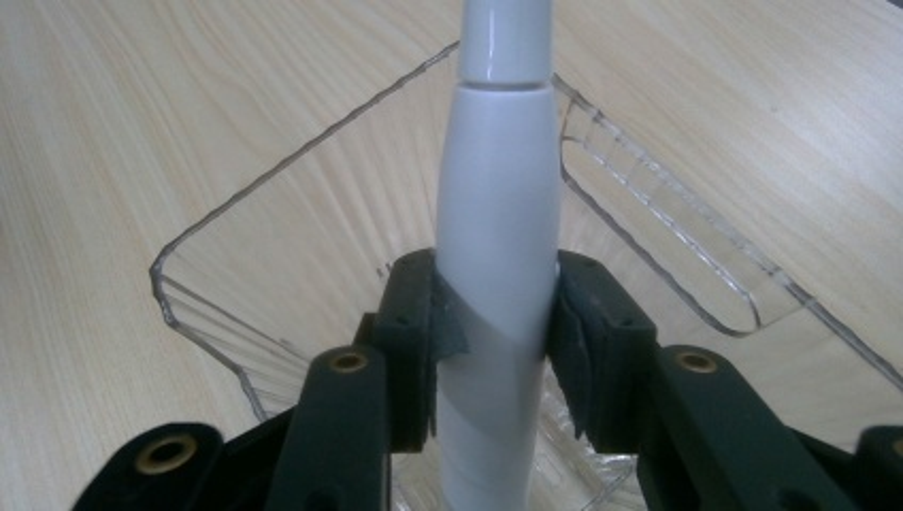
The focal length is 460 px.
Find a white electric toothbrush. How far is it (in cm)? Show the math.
Location: (497, 228)
Edges: (437, 255), (554, 255)
Apparent span = 554 − 437 = 117 px
Actual span ≈ 2.2 cm
Distance = focal length × actual span / apparent span = 460 × 2.2 / 117 = 8.6 cm
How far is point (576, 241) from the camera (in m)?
0.206
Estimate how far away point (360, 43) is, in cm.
26.5
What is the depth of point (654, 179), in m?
0.216
